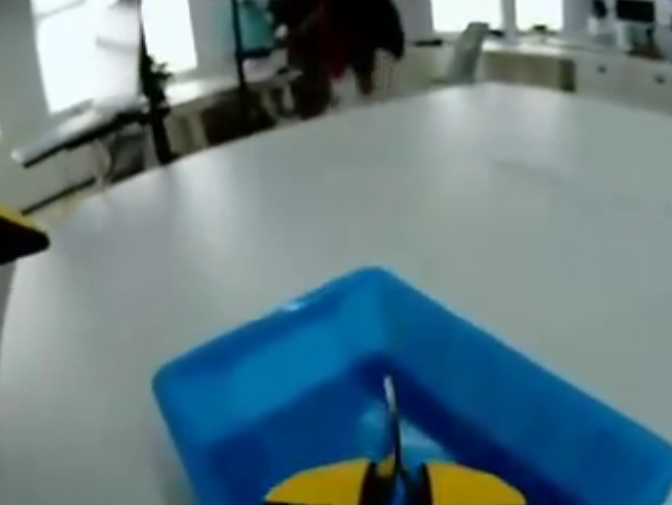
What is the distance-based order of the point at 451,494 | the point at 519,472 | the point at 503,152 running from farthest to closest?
the point at 503,152
the point at 519,472
the point at 451,494

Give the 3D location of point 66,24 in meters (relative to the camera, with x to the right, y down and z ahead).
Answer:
(-2.522, -2.020, 2.849)

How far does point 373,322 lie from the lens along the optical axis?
22.1 cm

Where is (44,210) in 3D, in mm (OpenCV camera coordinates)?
(-2760, -389, 3275)

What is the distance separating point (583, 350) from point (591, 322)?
27 mm

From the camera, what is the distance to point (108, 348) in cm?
27.4

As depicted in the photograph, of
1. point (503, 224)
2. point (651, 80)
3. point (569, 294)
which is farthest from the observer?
point (651, 80)

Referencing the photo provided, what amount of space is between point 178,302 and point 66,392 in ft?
0.376

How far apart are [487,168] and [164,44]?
12.707 feet

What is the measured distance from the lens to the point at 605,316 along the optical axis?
22.3cm

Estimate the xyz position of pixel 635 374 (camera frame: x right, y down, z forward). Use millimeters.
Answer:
(159, 67, 179)

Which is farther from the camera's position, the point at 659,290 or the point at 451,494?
the point at 659,290

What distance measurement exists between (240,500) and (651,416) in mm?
199

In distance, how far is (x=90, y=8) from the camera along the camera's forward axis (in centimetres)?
289.5

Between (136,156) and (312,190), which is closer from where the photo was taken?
(312,190)

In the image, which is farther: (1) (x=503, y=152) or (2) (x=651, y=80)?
(2) (x=651, y=80)

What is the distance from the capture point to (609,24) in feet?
12.609

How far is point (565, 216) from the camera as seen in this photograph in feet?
1.126

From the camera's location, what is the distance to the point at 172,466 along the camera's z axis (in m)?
0.183

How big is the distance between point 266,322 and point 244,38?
1.901 meters

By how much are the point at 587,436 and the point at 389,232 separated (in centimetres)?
25.9

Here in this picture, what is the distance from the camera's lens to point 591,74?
2144 millimetres

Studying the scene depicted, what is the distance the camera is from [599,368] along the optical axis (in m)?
0.190
